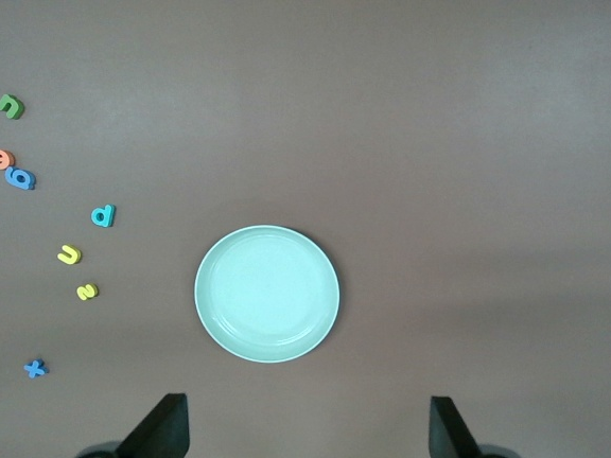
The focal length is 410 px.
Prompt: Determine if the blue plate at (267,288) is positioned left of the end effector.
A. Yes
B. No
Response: A. Yes

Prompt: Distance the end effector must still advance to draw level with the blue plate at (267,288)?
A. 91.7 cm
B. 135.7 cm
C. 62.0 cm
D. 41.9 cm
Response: D. 41.9 cm

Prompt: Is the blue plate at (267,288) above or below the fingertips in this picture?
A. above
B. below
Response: A. above

